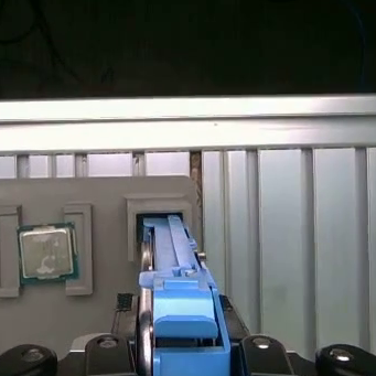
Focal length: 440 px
the processor at [47, 253] width across: 4 cm.
the disk at [170, 247] distance from lens: 20 cm.
true distance the disk at [170, 247] to the blue bracket at [184, 324]: 7 cm.
